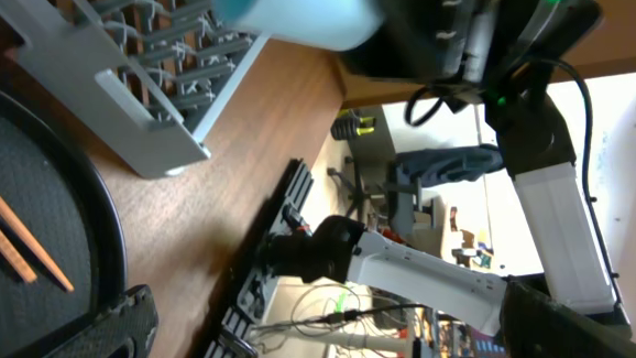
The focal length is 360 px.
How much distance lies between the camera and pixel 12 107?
0.285 meters

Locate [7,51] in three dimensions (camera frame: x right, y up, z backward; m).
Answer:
(-0.250, 0.103, -0.294)

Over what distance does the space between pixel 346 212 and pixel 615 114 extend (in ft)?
6.518

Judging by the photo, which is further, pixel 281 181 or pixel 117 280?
pixel 281 181

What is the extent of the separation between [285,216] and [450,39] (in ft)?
1.385

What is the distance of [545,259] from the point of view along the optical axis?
1.196 ft

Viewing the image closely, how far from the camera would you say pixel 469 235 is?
3086mm

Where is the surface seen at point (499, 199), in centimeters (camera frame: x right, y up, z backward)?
(148.9, -17.2, -287.0)

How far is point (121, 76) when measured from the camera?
34.5 centimetres

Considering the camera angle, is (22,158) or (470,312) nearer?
(22,158)

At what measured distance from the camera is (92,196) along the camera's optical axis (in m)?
0.334

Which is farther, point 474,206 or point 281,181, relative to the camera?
point 474,206

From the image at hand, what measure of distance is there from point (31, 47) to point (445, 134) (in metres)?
2.707

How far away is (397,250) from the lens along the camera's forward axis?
0.480 m

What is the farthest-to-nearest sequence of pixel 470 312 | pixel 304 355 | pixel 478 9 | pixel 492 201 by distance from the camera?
pixel 492 201, pixel 304 355, pixel 470 312, pixel 478 9

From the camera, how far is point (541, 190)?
331 mm

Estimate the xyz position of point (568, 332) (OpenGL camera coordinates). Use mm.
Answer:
(50, -30, -68)

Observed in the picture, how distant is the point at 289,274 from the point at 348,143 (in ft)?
8.290

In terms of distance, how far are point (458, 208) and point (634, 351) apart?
3.218 m

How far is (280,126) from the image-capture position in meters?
0.645

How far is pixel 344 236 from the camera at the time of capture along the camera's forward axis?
490 mm

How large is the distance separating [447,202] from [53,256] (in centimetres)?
307.2

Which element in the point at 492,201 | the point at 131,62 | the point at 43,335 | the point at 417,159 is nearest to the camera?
the point at 131,62
